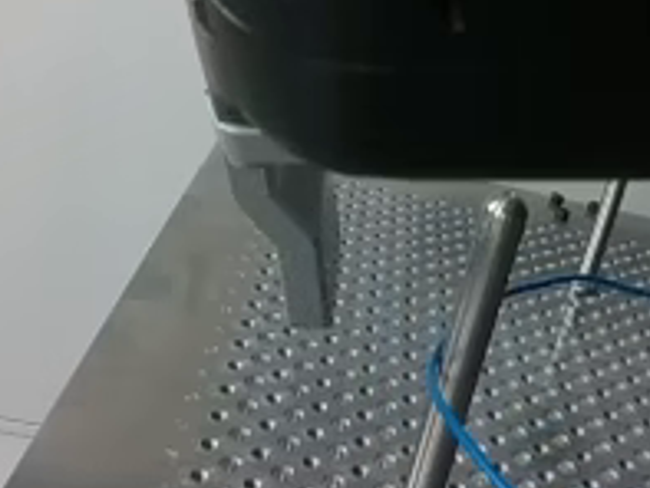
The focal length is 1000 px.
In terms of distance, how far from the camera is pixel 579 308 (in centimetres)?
57.7

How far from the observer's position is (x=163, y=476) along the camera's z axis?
377 millimetres

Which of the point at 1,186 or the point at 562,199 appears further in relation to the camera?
the point at 1,186

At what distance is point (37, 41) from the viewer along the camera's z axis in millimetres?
1191

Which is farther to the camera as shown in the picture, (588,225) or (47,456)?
(588,225)

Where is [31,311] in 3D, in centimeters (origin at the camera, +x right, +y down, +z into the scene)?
(-37.5, 8.7, 134.6)

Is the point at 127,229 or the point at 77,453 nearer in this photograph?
the point at 77,453

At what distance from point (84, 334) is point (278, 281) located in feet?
2.86

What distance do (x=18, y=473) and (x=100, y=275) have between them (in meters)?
0.96

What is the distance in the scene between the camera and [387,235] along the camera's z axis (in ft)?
2.04

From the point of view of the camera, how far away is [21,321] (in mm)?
1354

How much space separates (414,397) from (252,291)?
110 mm

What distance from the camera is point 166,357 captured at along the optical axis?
0.45 meters

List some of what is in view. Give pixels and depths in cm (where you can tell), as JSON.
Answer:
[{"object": "blue cable", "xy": [499, 483]}, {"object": "thin upright post", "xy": [473, 321], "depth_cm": 26.2}]

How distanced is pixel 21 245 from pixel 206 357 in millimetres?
909

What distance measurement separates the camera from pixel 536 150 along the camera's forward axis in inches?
3.54

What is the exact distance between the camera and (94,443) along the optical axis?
1.274 ft

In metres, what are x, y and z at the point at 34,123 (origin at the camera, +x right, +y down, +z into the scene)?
(-0.339, -0.142, 1.233)
